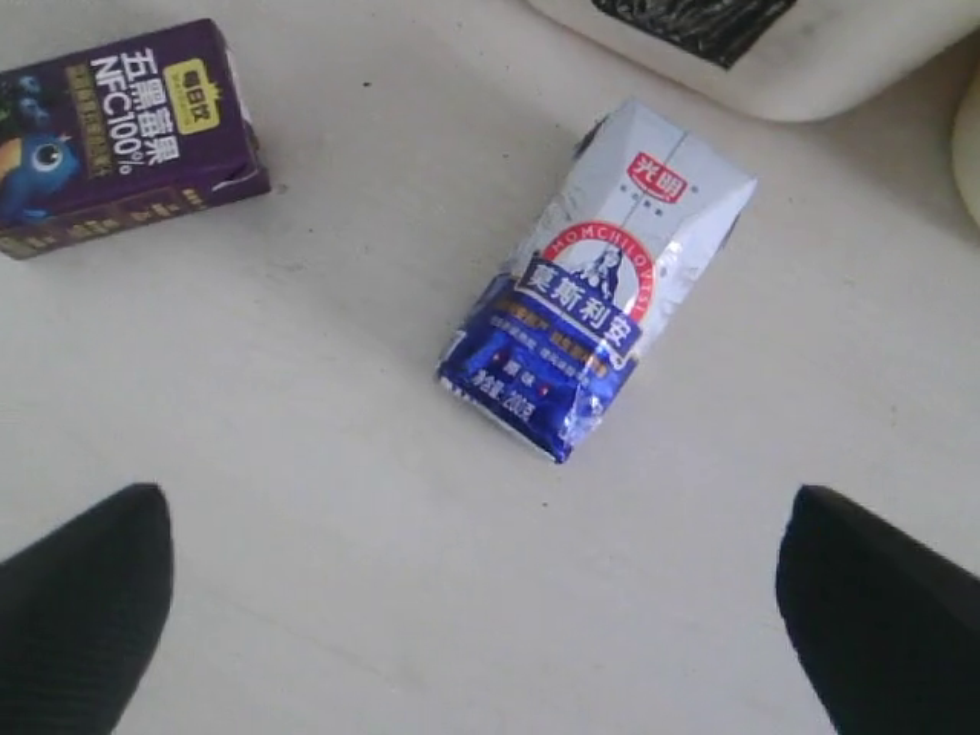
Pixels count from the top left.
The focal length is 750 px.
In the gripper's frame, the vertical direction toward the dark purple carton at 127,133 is up.
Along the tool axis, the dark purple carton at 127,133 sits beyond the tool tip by 13.8 cm.
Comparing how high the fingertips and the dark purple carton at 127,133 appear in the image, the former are lower.
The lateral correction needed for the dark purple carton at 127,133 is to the left.
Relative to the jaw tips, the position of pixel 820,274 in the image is higher.
